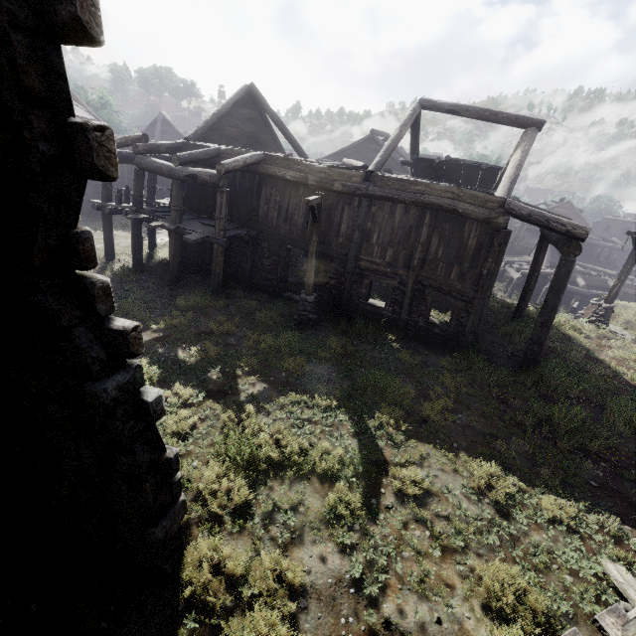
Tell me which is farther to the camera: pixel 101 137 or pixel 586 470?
pixel 586 470

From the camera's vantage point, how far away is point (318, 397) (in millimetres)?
8383

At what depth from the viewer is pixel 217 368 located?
9.20 m

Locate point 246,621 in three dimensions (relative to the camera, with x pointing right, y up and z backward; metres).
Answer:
(-0.90, -3.86, -4.04)

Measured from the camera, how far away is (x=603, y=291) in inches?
1048

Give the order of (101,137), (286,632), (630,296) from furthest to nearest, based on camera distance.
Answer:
(630,296)
(286,632)
(101,137)

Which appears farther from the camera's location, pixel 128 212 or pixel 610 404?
pixel 128 212

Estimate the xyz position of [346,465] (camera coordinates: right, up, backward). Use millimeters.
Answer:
(575, -2996, -6457)

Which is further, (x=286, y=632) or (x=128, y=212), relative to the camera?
(x=128, y=212)

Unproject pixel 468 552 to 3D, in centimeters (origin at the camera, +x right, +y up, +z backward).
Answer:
(259, -402, -546)

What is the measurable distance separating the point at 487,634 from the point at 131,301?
12.8m

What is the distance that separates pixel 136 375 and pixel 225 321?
858cm

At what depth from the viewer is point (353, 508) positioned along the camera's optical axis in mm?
5824

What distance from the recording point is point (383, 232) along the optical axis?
11.8 meters

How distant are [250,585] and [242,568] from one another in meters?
0.32

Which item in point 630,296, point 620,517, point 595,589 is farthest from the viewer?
point 630,296

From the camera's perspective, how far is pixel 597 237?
40125 mm

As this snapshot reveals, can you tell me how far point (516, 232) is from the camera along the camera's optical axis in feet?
142

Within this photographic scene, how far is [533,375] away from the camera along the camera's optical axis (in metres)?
11.0

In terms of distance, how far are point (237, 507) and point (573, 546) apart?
20.1ft

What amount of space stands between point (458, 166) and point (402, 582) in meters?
17.6

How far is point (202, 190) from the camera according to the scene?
14.8 meters

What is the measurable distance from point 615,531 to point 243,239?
1467 cm
